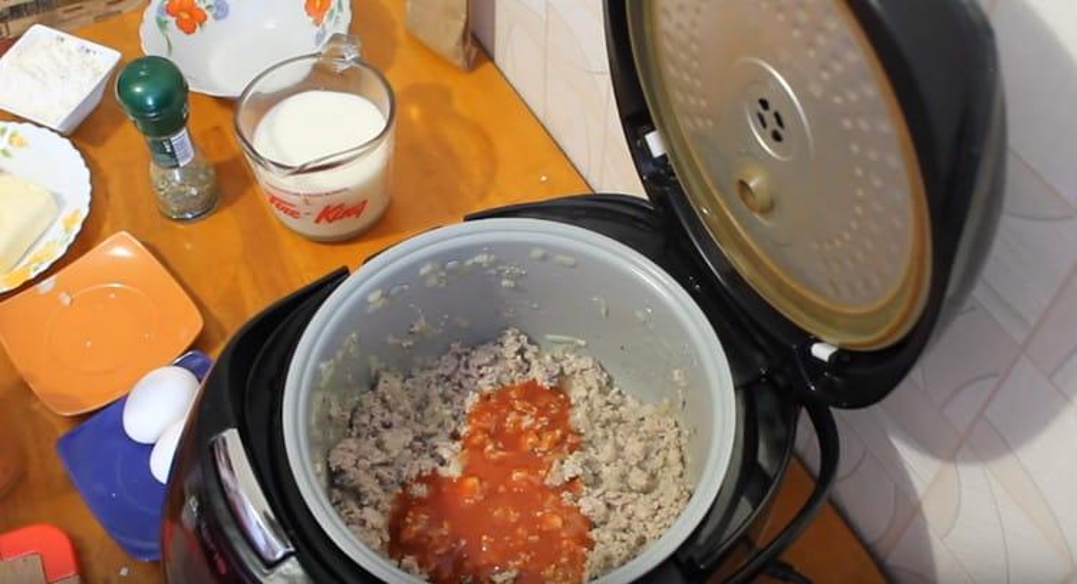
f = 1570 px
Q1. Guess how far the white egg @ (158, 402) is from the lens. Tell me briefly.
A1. Close to 937 mm.

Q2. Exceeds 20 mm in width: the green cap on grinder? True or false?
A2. true

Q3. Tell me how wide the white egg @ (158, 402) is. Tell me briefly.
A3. About 35 mm, judging by the image.

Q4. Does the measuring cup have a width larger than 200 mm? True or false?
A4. false

